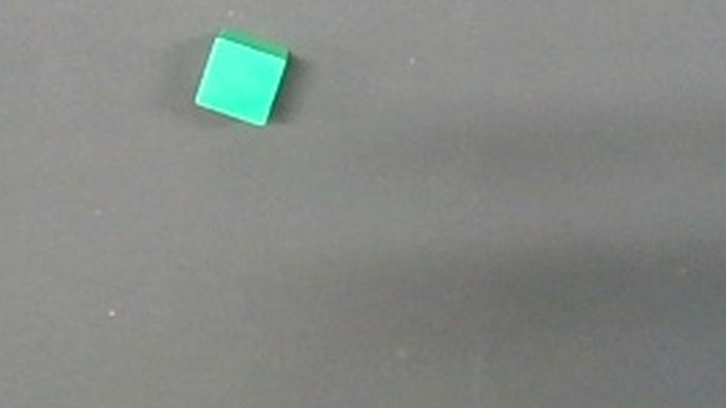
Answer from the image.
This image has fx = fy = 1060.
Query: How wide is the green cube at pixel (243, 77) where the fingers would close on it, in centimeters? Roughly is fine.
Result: 4 centimeters
